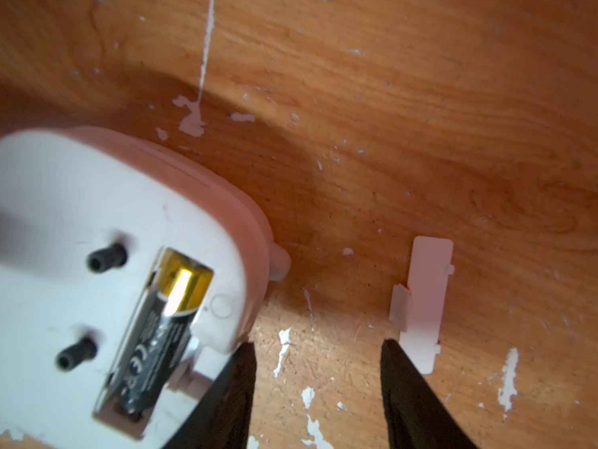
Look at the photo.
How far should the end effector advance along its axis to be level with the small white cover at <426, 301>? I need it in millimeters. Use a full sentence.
Ignoring sideways offset, the small white cover at <426, 301> is ahead of the fingertips along the gripper's axis by 26 millimeters.

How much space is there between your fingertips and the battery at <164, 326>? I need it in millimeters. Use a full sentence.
The battery at <164, 326> sits 52 millimeters from the gripper's fingertips.

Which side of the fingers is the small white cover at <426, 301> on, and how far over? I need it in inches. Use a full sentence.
To be in line with the small white cover at <426, 301>, the fingertips should slide 1.8 inches to the right.

